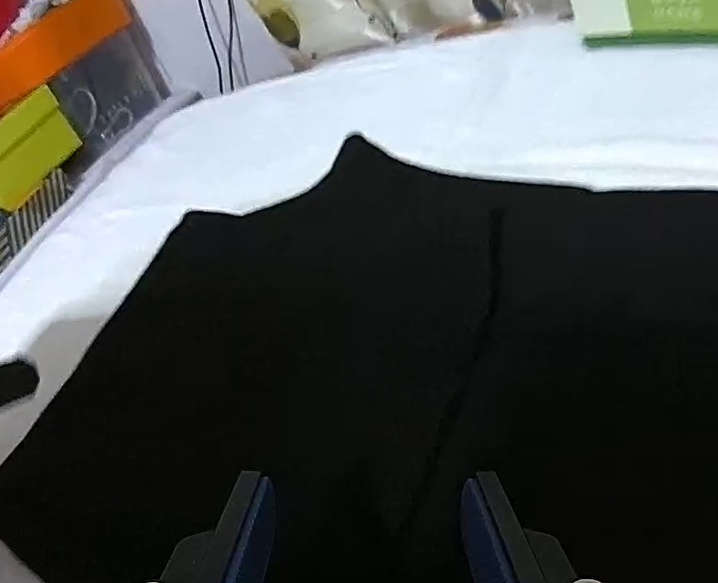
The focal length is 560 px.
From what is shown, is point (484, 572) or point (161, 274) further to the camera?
point (161, 274)

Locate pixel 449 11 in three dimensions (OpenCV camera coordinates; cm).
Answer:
(8.4, -26.7, 48.1)

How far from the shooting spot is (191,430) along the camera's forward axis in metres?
0.19

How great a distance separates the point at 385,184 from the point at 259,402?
4.49 inches

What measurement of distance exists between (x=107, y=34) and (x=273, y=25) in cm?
28.9

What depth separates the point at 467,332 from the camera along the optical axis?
0.17 metres

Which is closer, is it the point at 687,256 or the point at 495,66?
the point at 687,256

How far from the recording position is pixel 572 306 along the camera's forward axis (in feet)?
0.53

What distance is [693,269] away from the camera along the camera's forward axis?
0.15m

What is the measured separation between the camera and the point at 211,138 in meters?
0.47

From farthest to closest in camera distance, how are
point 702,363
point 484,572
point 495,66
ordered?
point 495,66 > point 702,363 > point 484,572

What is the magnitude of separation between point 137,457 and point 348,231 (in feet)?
0.41

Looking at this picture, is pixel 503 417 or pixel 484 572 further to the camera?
pixel 503 417

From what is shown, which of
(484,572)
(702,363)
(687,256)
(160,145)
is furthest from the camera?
(160,145)

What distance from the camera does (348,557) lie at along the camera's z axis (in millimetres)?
133

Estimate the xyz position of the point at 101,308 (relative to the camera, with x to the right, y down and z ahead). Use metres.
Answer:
(-0.155, 0.008, 0.315)

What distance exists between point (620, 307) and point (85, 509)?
196 mm

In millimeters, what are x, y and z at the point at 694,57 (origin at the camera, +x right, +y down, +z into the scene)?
(204, -149, 280)

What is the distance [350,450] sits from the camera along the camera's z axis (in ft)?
0.51

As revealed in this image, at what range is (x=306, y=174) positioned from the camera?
333 mm

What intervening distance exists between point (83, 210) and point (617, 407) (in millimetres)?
499

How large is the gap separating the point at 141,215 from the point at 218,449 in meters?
0.27

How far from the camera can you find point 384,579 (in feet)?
0.41
